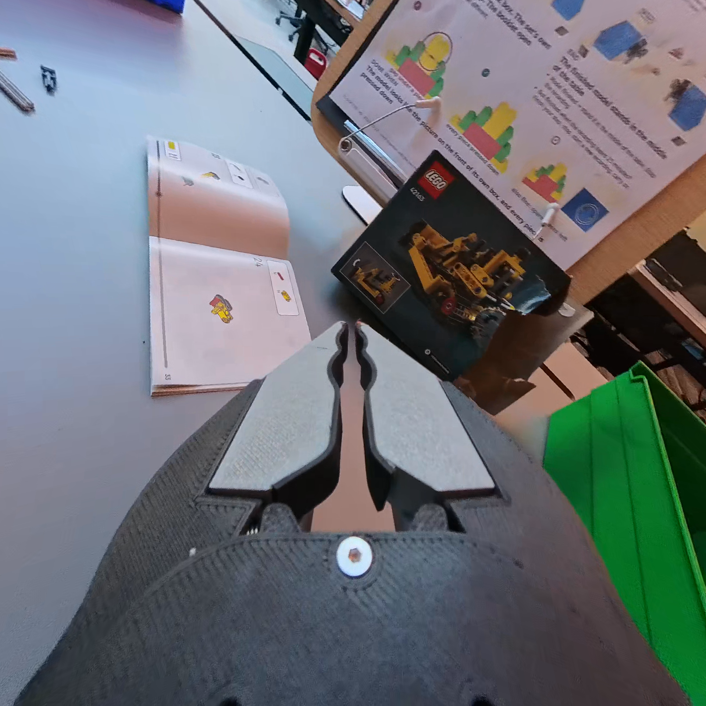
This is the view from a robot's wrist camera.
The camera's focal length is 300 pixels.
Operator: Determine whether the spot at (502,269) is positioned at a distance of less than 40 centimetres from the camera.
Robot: yes
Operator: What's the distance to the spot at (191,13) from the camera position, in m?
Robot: approximately 0.455 metres
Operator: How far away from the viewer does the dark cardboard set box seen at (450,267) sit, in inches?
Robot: approximately 9.3 inches
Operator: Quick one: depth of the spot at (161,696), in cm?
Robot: approximately 3.7 centimetres
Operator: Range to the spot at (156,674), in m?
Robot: approximately 0.038 metres
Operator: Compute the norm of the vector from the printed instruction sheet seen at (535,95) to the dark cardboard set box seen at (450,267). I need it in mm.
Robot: approximately 178 millimetres
